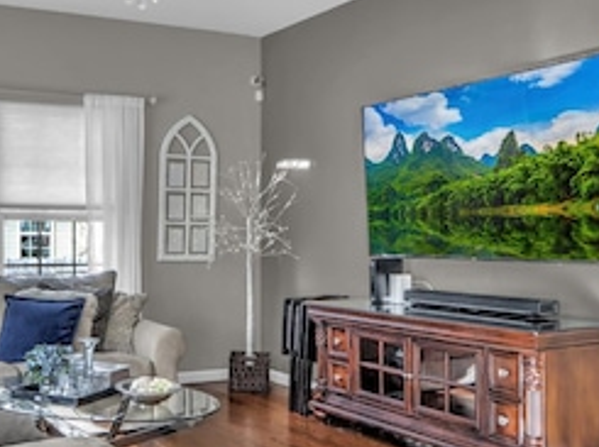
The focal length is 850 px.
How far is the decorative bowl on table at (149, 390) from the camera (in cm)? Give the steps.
Edges: (118, 388), (179, 388)
Physical size ≈ 23.9 cm
Size in pixels = 179 - 118 = 61 px
Distance from the camera = focal length × physical size / size in pixels = 850 × 23.9 / 61 = 333.0 cm
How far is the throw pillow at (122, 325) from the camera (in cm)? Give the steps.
Edges: (130, 293), (114, 351)
Physical size ≈ 36.1 cm
Size in pixels = √((130 - 114)² + (351 - 293)²) = 60 px
Distance from the camera = focal length × physical size / size in pixels = 850 × 36.1 / 60 = 511.4 cm
